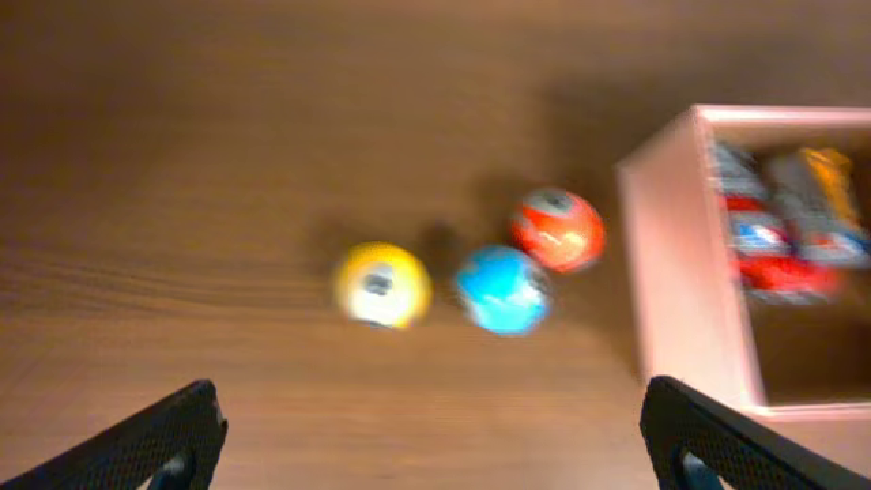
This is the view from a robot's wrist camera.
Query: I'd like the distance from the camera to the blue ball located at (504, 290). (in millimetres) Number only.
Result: 293
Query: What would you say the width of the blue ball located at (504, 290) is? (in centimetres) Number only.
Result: 6.7
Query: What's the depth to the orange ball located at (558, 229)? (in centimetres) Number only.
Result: 31.1
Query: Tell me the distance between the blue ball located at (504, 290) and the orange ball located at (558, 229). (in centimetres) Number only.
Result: 6.1
